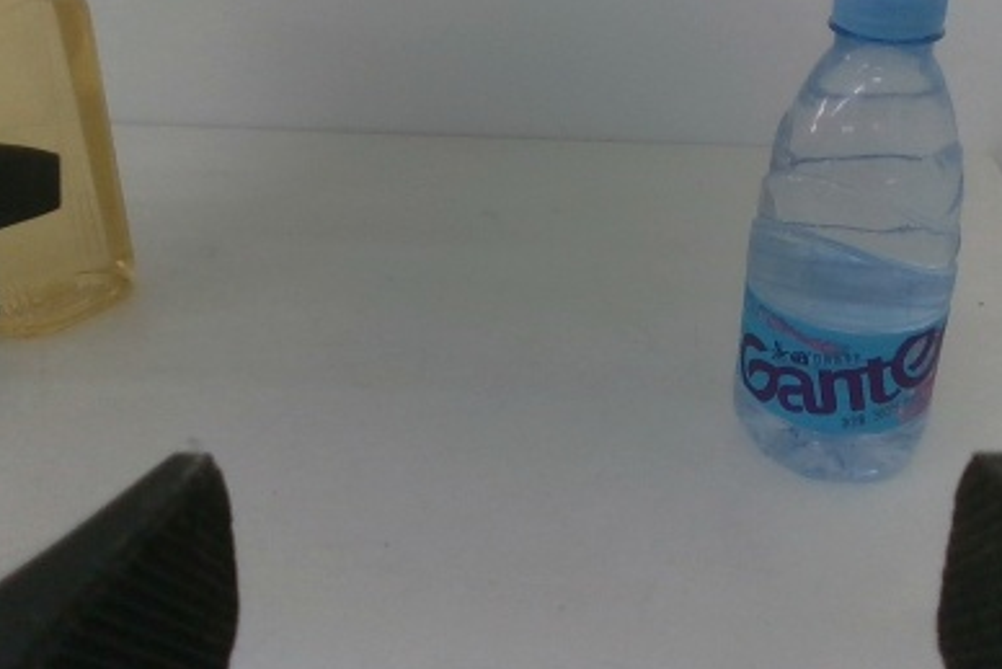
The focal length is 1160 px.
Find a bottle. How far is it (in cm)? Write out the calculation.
Pixel: (853, 241)
Edge pixels: (757, 211), (958, 232)
Apparent span = sqrt((958 - 757)^2 + (232 - 211)^2) = 202 px
Real span: about 6.0 cm
Distance = focal length * real span / apparent span = 1160 * 6.0 / 202 = 34.5 cm
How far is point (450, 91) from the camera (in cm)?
63.2
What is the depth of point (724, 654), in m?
0.321
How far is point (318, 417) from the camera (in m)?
0.413
